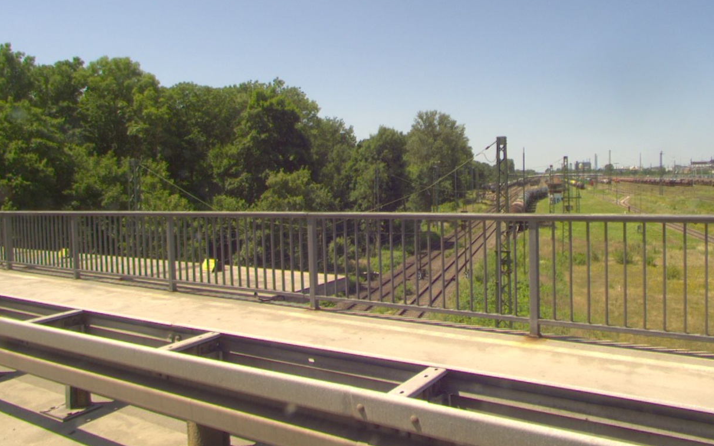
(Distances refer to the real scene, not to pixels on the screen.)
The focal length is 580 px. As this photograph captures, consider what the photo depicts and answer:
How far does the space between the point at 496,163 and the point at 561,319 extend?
1643 centimetres

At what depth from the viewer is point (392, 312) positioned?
144 feet

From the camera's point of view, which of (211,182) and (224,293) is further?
(211,182)

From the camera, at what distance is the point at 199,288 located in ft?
25.1

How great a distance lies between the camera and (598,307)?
41.9m

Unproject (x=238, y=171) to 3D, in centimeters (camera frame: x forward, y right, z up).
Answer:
(6797, -1380, 582)

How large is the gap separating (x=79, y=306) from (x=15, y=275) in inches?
139

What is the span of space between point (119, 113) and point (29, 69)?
31.3ft

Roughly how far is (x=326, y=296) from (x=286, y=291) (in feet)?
1.74

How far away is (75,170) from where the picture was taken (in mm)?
51407

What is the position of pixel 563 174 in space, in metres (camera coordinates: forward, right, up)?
(62.03, 22.45, 5.06)

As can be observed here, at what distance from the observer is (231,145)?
7108 cm

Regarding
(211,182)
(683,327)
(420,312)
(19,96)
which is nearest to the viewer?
(683,327)

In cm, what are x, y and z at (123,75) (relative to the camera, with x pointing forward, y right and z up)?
(6453, -2580, 1572)

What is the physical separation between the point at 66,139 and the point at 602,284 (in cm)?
4943

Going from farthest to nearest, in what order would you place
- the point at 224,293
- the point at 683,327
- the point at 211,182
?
the point at 211,182 → the point at 683,327 → the point at 224,293

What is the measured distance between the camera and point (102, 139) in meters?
73.4

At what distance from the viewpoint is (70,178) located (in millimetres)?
50077

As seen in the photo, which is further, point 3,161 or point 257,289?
point 3,161

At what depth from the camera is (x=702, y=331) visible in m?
34.4

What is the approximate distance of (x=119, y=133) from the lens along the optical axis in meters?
67.8

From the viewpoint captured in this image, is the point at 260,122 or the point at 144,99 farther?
the point at 260,122

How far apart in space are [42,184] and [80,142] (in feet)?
56.5
